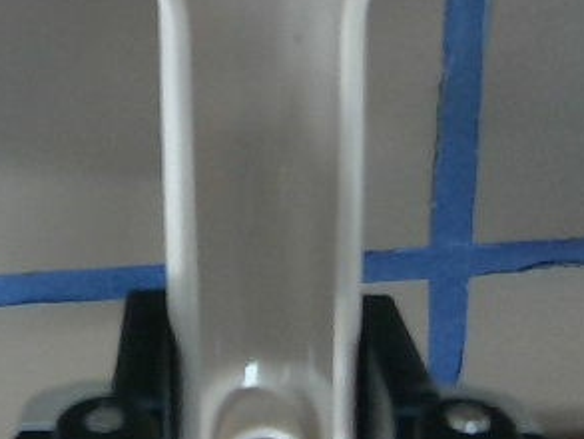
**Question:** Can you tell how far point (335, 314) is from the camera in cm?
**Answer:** ~14.6 cm

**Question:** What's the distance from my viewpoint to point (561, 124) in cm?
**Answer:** ~22.5 cm

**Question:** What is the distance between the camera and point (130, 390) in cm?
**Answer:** ~12.3 cm

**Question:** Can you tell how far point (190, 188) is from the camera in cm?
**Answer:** ~14.3 cm

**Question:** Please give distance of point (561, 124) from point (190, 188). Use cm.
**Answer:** ~11.5 cm

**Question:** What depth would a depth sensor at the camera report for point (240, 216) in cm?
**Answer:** ~14.6 cm

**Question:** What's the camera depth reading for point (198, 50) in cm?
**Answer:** ~13.9 cm

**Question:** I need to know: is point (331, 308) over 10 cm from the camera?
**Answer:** yes

